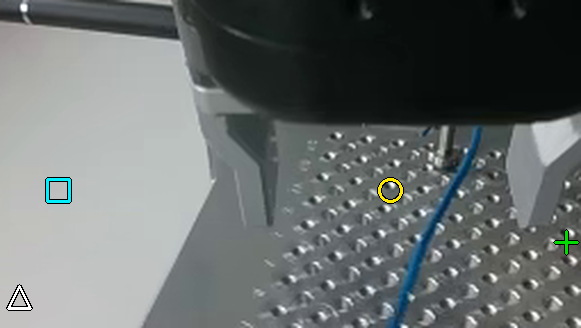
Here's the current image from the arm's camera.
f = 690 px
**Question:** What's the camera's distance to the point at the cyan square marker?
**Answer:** 1.48 m.

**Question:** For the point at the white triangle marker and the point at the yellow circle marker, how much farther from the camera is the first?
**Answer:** 0.87 m.

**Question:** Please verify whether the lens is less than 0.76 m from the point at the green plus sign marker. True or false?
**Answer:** True.

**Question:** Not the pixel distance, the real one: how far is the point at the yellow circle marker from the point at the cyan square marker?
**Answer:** 1.21 m.

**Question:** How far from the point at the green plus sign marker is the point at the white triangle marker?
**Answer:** 1.12 m.

